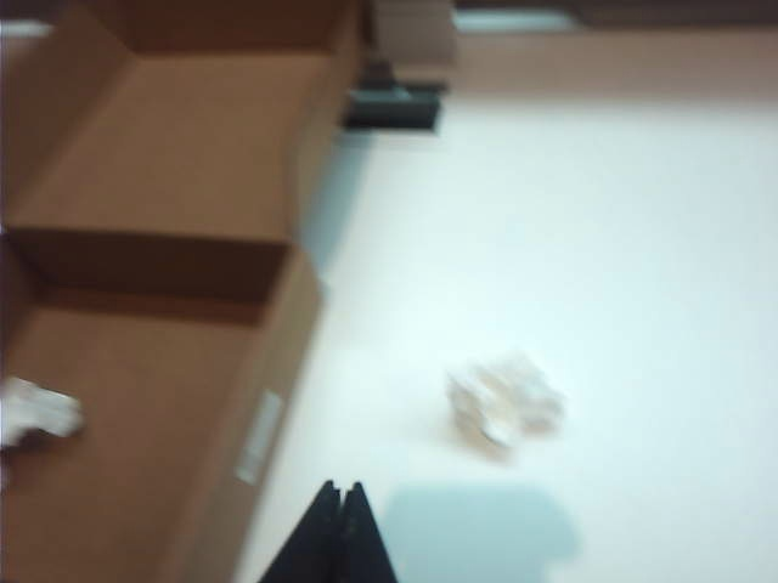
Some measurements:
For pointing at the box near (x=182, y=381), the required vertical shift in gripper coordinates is down.
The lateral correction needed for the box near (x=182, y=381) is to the left.
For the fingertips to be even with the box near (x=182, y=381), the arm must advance 18.1 cm.
